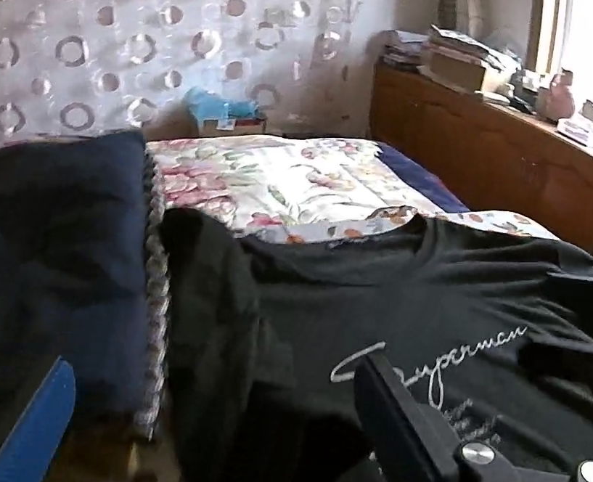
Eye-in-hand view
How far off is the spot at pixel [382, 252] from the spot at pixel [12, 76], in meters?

1.84 m.

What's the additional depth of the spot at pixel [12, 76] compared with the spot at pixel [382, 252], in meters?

1.12 m.

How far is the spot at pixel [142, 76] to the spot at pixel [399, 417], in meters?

2.03 m.

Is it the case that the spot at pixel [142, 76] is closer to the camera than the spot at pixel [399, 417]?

No.

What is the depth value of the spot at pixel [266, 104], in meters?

2.13 m.

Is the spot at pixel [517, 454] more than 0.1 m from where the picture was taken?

Yes.

